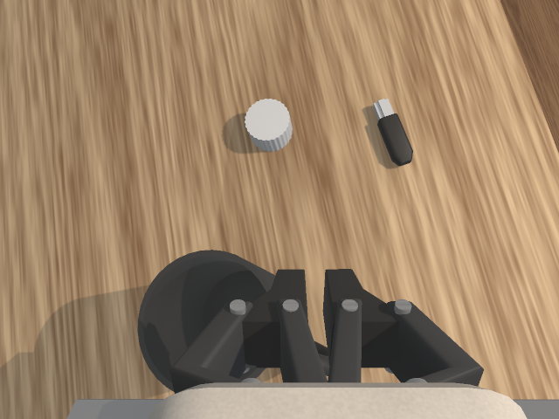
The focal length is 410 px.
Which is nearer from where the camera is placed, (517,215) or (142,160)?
(517,215)

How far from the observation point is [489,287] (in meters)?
0.292

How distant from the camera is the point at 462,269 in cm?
29.7

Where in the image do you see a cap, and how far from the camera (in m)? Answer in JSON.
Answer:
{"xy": [269, 125], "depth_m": 0.314}

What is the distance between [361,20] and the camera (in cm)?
35.1

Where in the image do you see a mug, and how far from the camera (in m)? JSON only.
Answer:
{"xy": [196, 305], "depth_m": 0.289}

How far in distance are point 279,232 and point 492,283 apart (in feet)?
0.516

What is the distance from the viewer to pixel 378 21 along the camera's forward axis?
1.143 feet

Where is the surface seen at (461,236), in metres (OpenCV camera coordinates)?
(0.133, 0.020, 0.302)

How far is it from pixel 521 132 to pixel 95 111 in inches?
13.76

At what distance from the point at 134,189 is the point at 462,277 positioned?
0.264m

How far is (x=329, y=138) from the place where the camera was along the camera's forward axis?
1.084ft

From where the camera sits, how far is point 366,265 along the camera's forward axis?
305 millimetres

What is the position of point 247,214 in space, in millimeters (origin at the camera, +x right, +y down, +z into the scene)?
(-25, 4, 325)

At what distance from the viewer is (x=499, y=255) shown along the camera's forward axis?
0.971ft

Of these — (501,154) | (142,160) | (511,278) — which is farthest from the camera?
(142,160)

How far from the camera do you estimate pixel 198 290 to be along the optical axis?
283 millimetres

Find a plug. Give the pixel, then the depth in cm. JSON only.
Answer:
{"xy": [393, 133], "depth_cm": 31.1}

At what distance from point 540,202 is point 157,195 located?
11.51 inches

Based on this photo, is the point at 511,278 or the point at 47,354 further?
the point at 47,354
